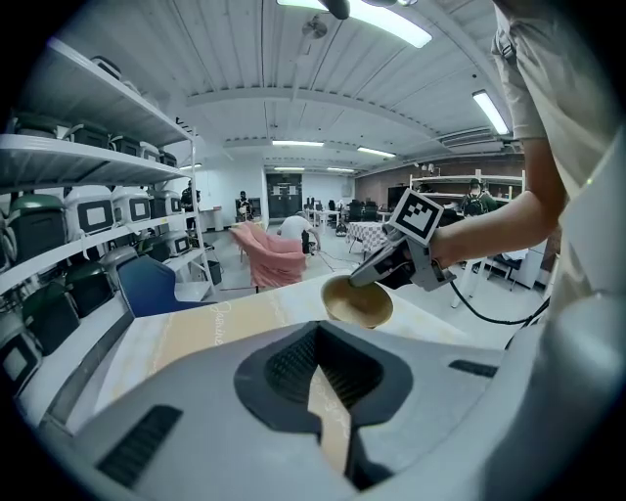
What depth would a depth sensor at the camera report for the point at x=319, y=127? Tell me briefly.
It's 9.8 ft away.
From where the camera stands, is the point at x=290, y=312 or the point at x=237, y=265 closer? Tell me briefly.
I'd say the point at x=290, y=312.
Find the depth of the point at x=355, y=132. Tell me briefly.
Somewhere near 10.3 ft.
